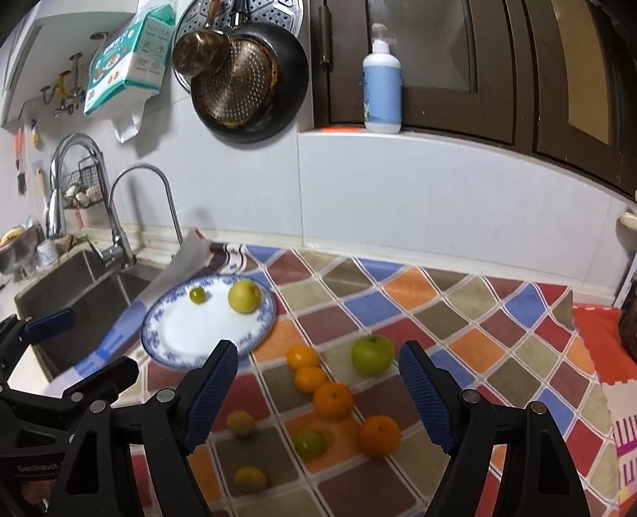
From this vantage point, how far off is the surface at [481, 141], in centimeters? 34.6 centimeters
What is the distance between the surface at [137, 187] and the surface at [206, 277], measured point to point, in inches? 15.0 inches
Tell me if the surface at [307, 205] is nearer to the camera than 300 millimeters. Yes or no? No
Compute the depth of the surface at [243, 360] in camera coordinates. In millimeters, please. 299 millimeters
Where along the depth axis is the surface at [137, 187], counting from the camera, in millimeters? 564 millimeters
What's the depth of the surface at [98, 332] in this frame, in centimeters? 35.6 centimeters
